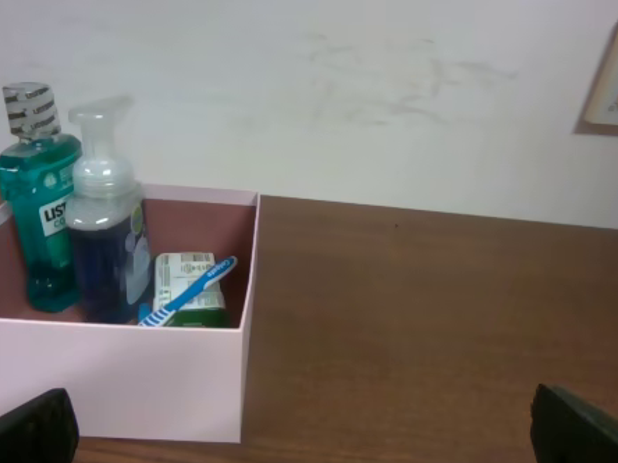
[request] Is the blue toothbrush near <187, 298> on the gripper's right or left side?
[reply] Left.
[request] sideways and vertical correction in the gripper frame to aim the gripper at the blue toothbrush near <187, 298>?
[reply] 8.5 cm to the left, then 11.3 cm down.
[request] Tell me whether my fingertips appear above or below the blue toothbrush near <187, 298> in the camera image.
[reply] Below.
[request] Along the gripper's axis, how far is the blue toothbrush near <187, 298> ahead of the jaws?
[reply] 23.7 cm.
